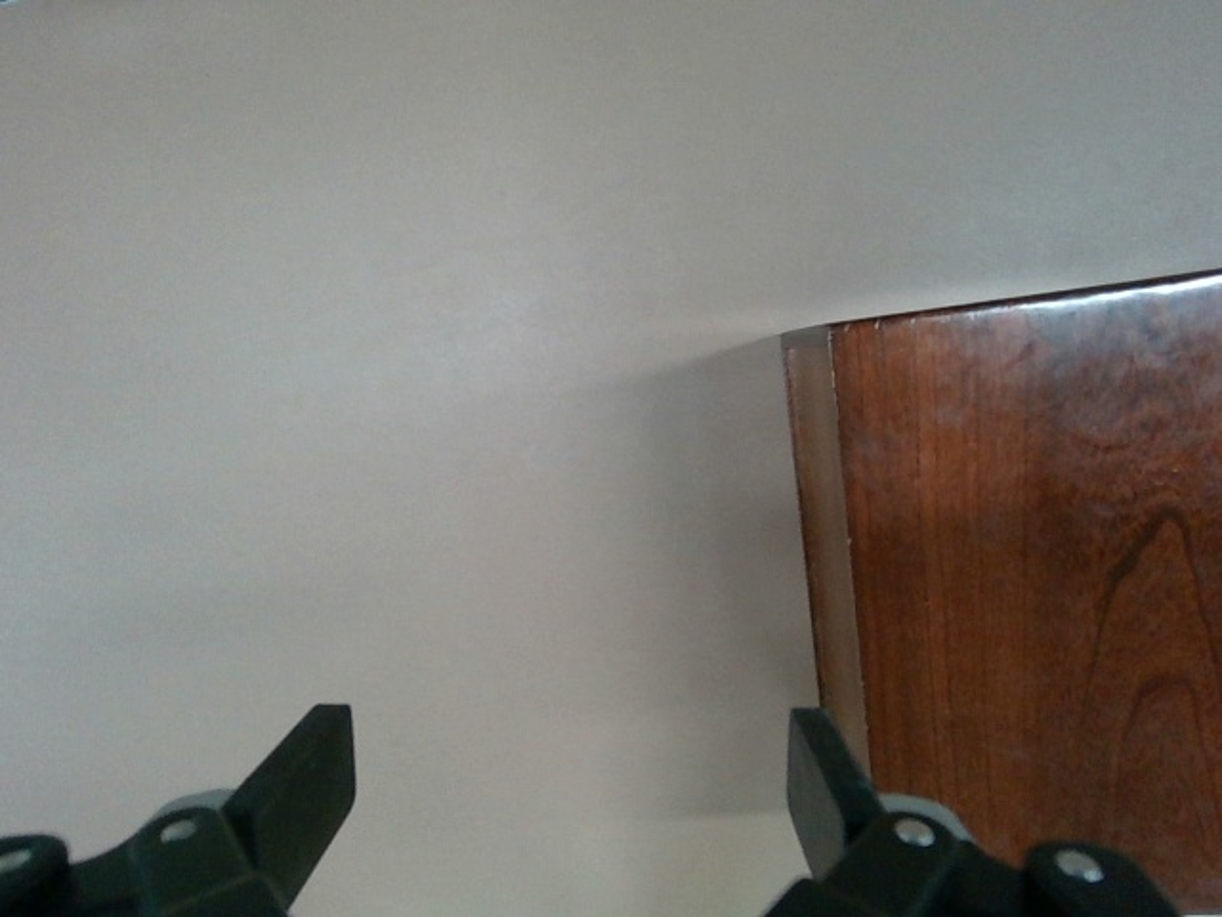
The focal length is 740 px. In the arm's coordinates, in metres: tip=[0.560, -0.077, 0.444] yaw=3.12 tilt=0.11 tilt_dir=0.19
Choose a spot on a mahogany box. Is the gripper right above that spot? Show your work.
Mahogany box: pixel (1032, 575)
Where the gripper would land: (666, 480)
Gap right in the picture ≈ 0.200 m
Gap up in the picture ≈ -0.024 m
Picture right, in the arm's axes = (cos(yaw), sin(yaw)) = (cos(3.12), sin(3.12)) = (-1.000, 0.022)
Picture up, in the arm's axes = (-sin(yaw), cos(yaw)) = (-0.022, -1.000)
Move = gap right · picture right + gap up · picture up = 0.200 · (-1.000, 0.022) + (-0.024) · (-0.022, -1.000) = (-0.199, 0.028) m
Target = tip + move = (0.560, -0.077) + (-0.199, 0.028) = (0.361, -0.049) m
Distance to move = √((-0.199)² + 0.028²) = 0.201 m
Lined up (within 0.02 m)? 0.201 ≥ 0.02, so no
